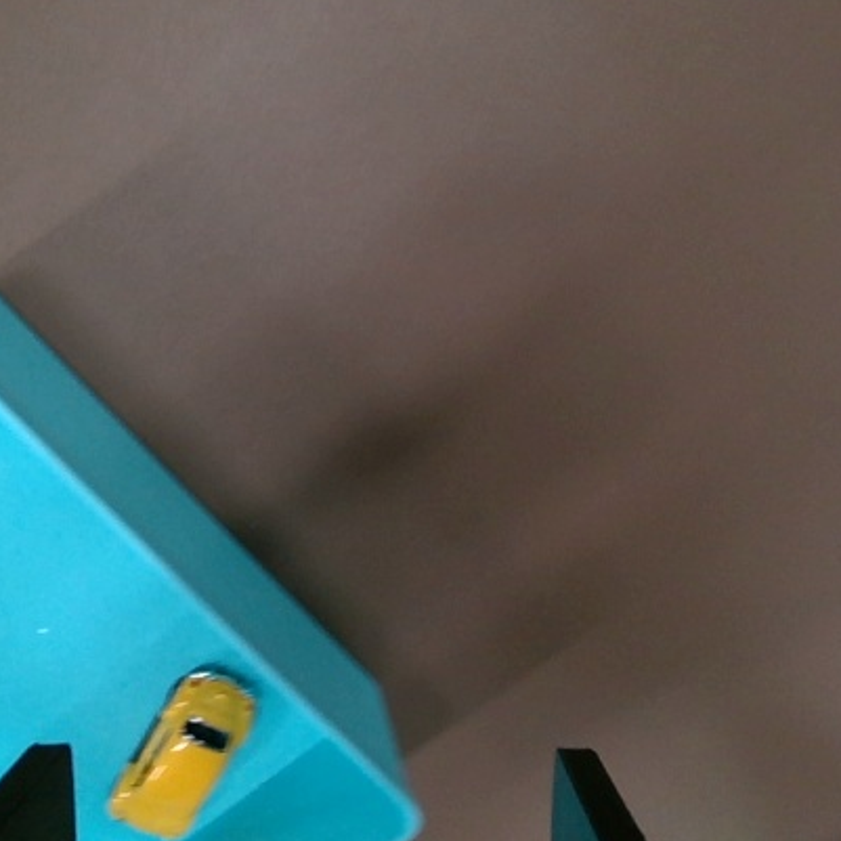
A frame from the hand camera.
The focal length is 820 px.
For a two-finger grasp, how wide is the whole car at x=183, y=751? Looks like 0.044 metres.
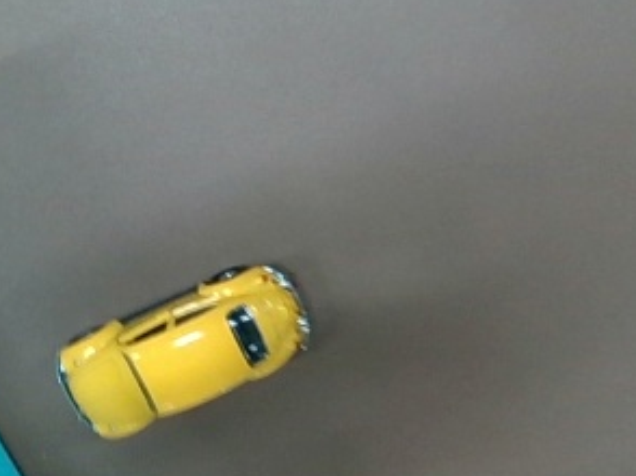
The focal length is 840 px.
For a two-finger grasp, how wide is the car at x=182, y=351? Looks like 0.045 metres.
